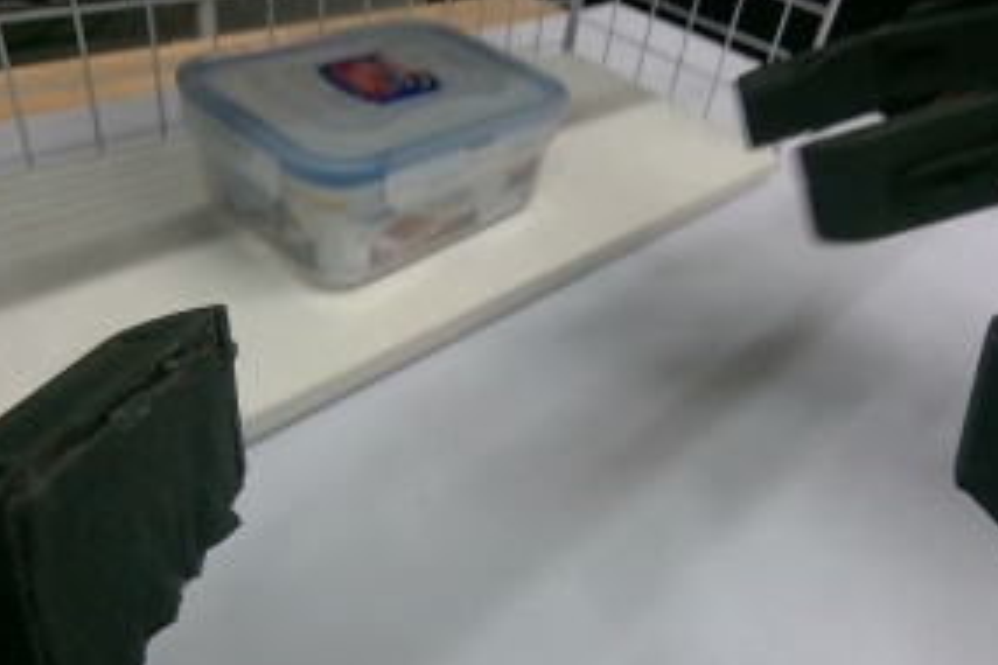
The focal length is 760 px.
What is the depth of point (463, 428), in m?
0.24
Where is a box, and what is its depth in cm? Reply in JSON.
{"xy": [372, 131], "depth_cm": 24.3}
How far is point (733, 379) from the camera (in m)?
0.28
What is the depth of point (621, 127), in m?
0.40
